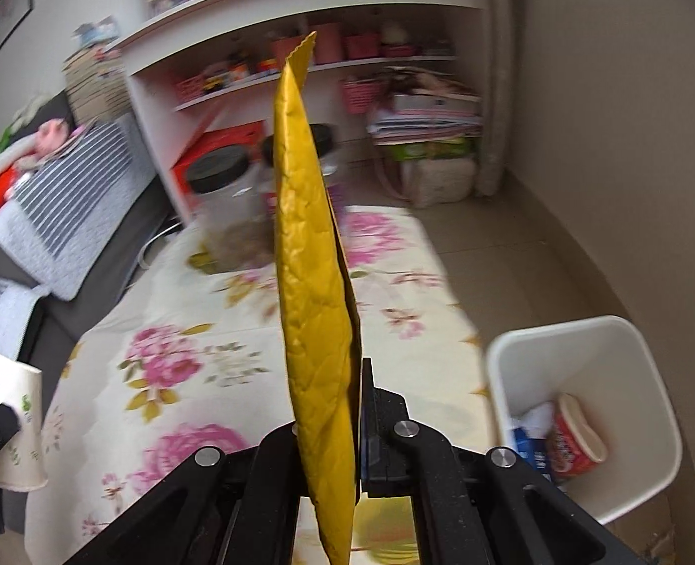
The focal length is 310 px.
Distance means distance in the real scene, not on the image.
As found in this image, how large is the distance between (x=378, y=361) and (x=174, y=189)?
0.889 m

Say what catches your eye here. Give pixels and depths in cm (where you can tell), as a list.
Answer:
- white bin [632,366]
- yellow wrapper [315,316]: 5.7 cm

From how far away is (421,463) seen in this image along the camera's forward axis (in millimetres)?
64

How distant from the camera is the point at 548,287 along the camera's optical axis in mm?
645

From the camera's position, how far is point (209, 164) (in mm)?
339

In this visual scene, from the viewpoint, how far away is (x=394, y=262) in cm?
39.4

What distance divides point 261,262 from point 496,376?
13.13 inches

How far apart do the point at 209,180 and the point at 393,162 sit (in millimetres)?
694

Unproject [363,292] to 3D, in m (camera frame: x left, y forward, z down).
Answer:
(-0.018, 0.364, 0.011)

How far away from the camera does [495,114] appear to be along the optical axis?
2.274 ft

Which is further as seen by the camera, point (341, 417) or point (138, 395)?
point (138, 395)

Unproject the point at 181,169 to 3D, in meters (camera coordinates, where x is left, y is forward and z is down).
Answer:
(0.517, 0.815, -0.355)

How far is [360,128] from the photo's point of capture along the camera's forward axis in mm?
1147

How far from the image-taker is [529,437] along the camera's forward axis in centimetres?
37.8

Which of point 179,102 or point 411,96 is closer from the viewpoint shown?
point 411,96

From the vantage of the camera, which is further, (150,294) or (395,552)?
(150,294)

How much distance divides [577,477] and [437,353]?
34.3 centimetres

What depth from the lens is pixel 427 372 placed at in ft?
0.926
